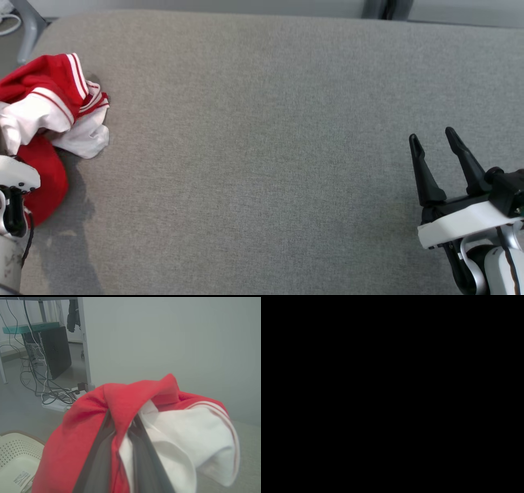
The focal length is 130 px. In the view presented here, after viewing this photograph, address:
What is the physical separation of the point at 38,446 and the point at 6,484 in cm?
21.5

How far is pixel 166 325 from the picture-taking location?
54.0 centimetres

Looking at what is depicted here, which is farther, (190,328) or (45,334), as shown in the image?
(45,334)

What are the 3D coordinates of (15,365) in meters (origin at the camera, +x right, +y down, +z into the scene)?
(-1.613, -0.422, 1.773)

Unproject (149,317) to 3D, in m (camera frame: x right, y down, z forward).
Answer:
(0.073, -0.307, 0.544)

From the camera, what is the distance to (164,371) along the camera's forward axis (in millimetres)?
624

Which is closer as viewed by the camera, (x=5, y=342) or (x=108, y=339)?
(x=108, y=339)

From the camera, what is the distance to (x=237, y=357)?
0.507 metres

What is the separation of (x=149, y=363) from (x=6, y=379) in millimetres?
1666

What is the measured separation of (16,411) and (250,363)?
1.405 meters

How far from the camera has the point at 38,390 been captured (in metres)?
1.203

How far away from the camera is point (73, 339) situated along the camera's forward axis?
2.742m

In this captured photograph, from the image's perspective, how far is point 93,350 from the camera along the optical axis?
69.2 centimetres

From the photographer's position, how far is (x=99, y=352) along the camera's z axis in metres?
0.684

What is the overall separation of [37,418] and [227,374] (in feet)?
3.683

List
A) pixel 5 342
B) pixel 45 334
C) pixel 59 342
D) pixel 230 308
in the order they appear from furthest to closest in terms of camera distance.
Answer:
pixel 5 342 > pixel 59 342 > pixel 45 334 > pixel 230 308

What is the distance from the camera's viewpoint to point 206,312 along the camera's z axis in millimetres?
480

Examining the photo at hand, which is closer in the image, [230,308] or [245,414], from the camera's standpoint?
[230,308]

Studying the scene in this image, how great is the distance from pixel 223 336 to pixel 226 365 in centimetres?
11.1

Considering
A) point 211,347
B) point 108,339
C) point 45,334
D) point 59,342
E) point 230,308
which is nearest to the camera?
point 230,308

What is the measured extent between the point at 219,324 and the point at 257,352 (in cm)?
16.9

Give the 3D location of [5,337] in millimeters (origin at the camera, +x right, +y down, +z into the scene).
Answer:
(-1796, -841, 1802)

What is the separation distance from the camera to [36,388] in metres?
1.244
